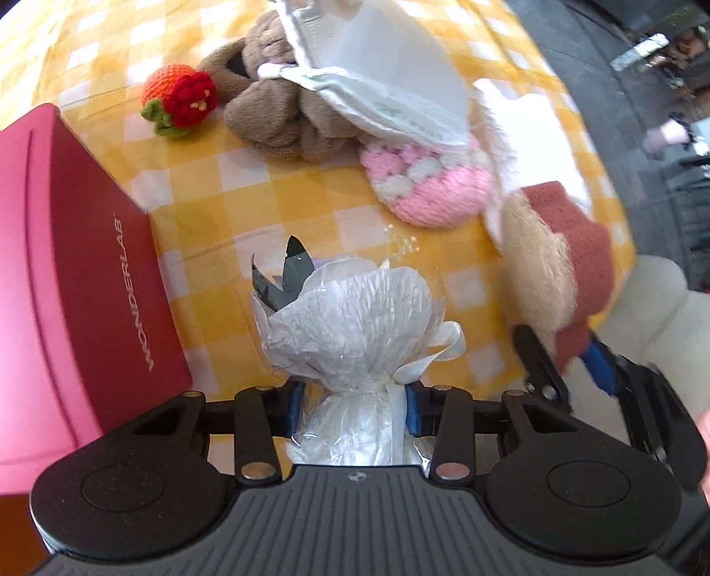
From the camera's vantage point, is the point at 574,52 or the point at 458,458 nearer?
the point at 458,458

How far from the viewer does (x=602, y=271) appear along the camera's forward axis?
117mm

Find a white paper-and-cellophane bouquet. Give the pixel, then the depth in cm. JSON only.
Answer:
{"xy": [350, 314], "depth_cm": 10.5}

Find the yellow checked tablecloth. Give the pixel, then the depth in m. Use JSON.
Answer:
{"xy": [221, 199], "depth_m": 0.173}

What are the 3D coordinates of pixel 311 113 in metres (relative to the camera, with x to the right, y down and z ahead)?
(-0.022, -0.090, 0.146)

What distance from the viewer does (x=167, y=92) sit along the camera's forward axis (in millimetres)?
134

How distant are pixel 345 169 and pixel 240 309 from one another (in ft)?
0.34

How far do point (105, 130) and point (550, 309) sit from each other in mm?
280

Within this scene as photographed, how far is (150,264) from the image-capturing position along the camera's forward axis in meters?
0.14

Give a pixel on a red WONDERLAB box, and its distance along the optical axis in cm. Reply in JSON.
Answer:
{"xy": [75, 283], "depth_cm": 6.2}

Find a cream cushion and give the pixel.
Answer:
[652, 319]

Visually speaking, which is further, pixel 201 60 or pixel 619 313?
pixel 619 313

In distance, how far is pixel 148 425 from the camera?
7.1cm

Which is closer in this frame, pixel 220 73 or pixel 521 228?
pixel 521 228

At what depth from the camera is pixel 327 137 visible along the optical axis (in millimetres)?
158

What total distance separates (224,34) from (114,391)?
251 mm

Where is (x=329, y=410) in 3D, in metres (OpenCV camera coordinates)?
(-0.010, 0.040, 0.111)

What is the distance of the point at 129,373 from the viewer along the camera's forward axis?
0.275 ft

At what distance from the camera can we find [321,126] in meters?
0.15

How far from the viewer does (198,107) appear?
14.9cm

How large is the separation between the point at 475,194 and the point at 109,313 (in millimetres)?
191
